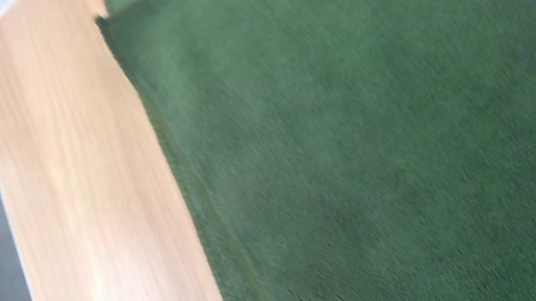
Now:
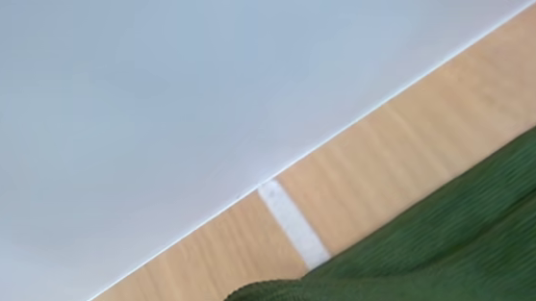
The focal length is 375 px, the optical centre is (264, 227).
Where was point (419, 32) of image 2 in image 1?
out of view
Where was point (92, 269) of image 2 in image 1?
out of view
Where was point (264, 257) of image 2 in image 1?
out of view
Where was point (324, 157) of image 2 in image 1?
out of view
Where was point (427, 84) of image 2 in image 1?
out of view
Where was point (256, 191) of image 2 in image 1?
out of view
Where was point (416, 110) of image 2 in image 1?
out of view
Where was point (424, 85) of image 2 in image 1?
out of view
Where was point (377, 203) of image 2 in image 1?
out of view
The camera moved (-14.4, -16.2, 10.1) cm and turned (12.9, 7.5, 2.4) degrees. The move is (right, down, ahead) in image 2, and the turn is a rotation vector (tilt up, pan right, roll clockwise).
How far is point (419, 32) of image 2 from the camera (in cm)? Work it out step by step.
Match in image 1: out of view, so can't triangulate
Estimated depth: about 15.9 cm
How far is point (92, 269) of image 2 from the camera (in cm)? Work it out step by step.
Match in image 1: out of view, so can't triangulate
Estimated depth: about 18.5 cm
